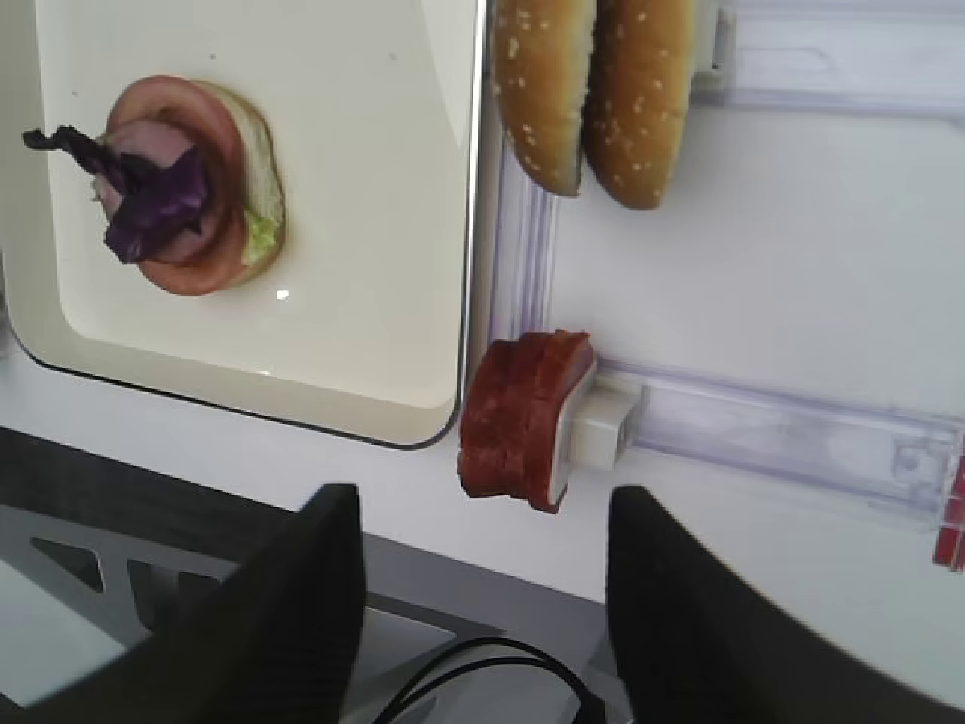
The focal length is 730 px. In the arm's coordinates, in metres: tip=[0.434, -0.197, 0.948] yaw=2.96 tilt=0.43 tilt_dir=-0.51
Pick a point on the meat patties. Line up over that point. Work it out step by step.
Meat patties: pixel (520, 415)
Going straight down, the gripper lands at: (670, 322)
Gap right in the picture ≈ -0.037 m
Gap up in the picture ≈ -0.023 m
Picture right, in the arm's axes = (cos(yaw), sin(yaw)) = (cos(2.96), sin(2.96)) = (-0.984, 0.181)
Picture up, in the arm's axes = (-sin(yaw), cos(yaw)) = (-0.181, -0.984)
Move = gap right × picture right + gap up × picture up = -0.037 × (-0.984, 0.181) + (-0.023) × (-0.181, -0.984) = (0.041, 0.016) m
New position = tip + move = (0.434, -0.197) + (0.041, 0.016) = (0.475, -0.181) m
Distance to move = √(0.041² + 0.016²) = 0.044 m
Lined up before moving (within 0.02 m)? 0.044 ≥ 0.02, so no
